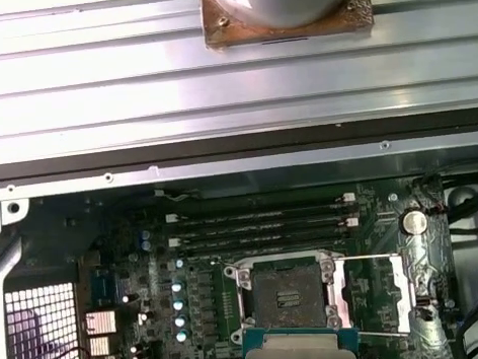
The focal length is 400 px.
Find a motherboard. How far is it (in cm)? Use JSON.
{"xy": [187, 270], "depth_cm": 34.2}
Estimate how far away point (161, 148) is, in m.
0.198
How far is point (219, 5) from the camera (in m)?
0.367
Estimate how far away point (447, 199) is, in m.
0.361
